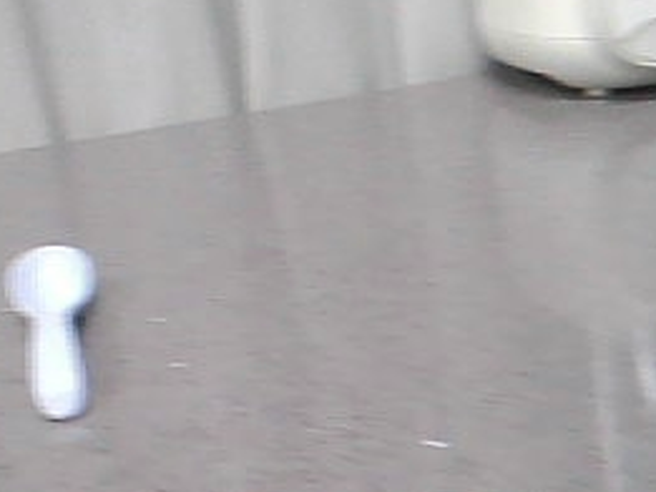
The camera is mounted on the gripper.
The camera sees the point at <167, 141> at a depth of 88.4 cm.
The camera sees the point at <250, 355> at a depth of 51.0 cm.
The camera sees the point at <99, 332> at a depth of 55.2 cm.
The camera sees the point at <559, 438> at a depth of 41.2 cm.
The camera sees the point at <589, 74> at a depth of 83.1 cm.
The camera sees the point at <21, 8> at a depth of 89.8 cm.
